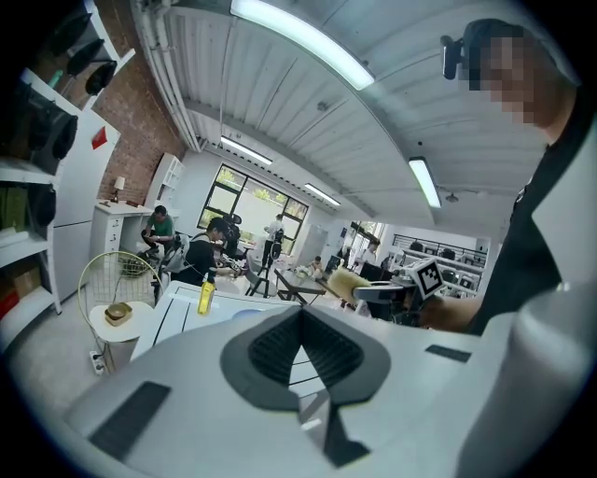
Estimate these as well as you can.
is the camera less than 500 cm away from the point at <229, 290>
yes
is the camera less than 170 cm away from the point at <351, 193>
no
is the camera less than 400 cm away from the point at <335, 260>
no
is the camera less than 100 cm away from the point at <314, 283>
no
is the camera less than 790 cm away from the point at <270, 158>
yes
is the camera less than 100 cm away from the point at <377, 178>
no
